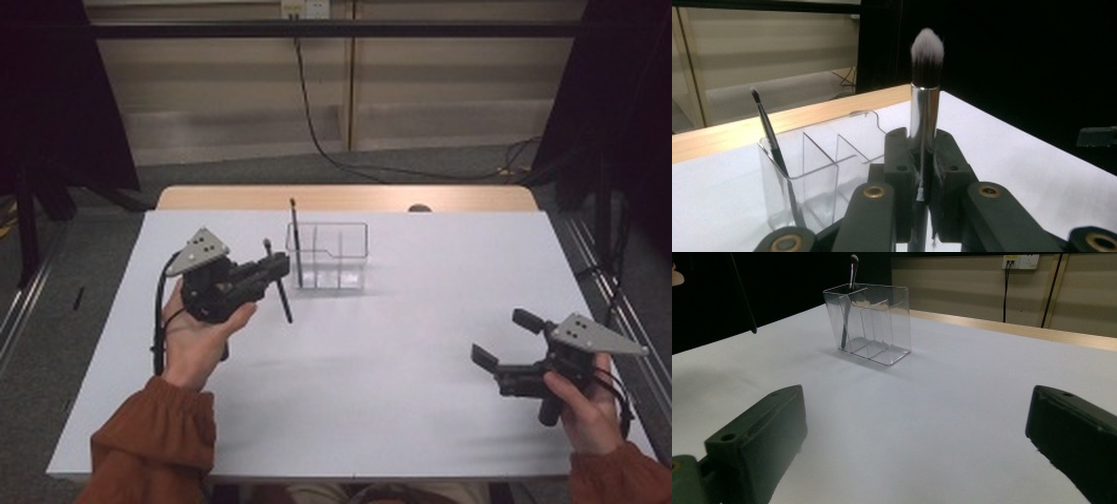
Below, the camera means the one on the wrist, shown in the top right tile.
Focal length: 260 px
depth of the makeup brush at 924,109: 82 millimetres
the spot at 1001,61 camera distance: 1072 millimetres
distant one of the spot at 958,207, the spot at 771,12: The spot at 771,12
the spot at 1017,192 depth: 382 millimetres
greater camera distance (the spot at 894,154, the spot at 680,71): The spot at 680,71
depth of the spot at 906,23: 1405 millimetres
